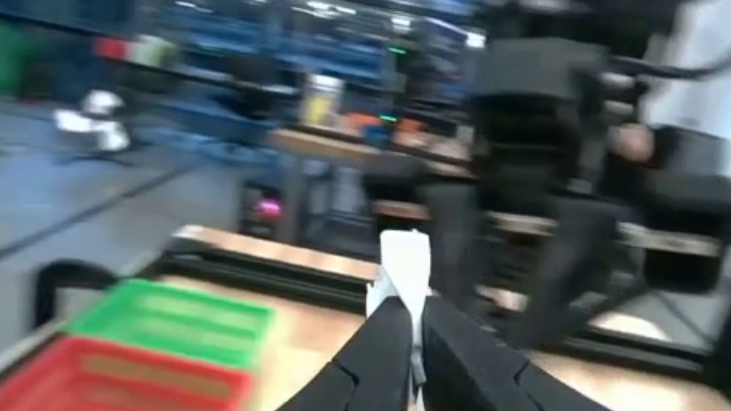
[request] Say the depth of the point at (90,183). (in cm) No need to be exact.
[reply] About 350 centimetres.
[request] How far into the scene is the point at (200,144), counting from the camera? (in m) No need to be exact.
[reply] About 4.53 metres.
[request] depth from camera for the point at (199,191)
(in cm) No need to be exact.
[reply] About 372 centimetres.
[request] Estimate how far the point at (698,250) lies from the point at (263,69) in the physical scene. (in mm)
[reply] About 4148 millimetres.
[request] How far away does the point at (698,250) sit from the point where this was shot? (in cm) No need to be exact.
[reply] About 23 centimetres.
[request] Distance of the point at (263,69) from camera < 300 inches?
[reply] Yes.
